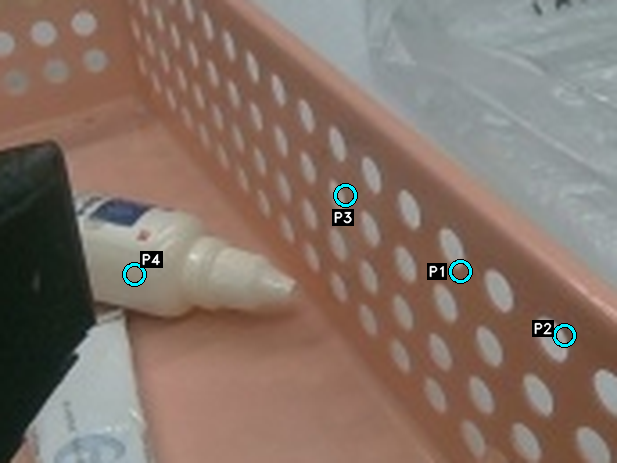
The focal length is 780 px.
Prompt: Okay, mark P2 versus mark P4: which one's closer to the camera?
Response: Mark P2

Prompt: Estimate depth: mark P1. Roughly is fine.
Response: 16 cm

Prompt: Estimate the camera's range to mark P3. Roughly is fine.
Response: 19 cm

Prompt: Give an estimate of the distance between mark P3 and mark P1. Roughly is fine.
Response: 5 cm

